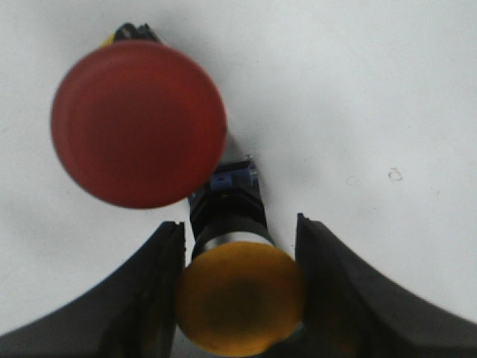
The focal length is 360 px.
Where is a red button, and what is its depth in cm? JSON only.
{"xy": [138, 123], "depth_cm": 7.9}
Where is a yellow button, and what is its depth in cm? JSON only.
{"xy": [240, 299], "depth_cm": 9.9}
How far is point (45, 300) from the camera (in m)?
0.174
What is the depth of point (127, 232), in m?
0.171
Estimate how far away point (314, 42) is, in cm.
15.8
